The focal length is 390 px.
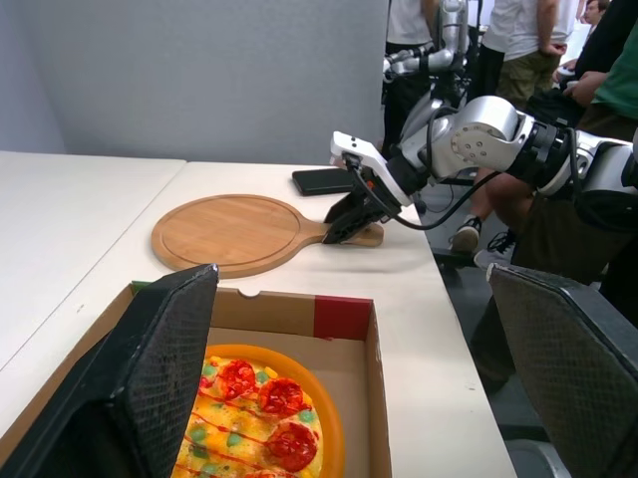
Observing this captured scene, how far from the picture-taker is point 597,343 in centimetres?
6.3

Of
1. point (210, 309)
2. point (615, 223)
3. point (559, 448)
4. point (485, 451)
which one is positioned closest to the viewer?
point (559, 448)

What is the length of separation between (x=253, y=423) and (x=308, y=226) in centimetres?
27.2

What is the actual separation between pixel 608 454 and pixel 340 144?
0.377 m

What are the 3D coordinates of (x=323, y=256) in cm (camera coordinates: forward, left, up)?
(46.2, -0.4, -2.0)

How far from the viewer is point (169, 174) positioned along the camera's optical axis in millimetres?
647

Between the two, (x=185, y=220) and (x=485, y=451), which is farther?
(x=185, y=220)

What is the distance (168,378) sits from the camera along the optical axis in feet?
0.227

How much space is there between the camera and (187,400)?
7.9cm

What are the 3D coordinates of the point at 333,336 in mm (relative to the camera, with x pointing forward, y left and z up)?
(350, -12, -86)

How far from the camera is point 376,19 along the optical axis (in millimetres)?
640

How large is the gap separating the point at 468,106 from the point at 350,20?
0.351 metres

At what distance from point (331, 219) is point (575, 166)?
261mm

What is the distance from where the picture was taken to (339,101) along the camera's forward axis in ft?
2.312

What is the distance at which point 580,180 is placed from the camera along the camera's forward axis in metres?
0.349

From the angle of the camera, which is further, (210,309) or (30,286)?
(30,286)

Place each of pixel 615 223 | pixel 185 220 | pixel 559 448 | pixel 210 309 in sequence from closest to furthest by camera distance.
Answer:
pixel 559 448
pixel 210 309
pixel 615 223
pixel 185 220

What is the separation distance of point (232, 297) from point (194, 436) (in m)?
0.116

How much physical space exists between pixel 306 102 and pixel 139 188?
12.62 inches

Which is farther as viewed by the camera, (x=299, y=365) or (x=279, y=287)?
(x=279, y=287)

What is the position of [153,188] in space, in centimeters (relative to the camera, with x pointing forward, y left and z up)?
(59.9, 25.6, 7.7)

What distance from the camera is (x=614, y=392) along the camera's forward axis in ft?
0.197

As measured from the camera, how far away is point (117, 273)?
416 mm
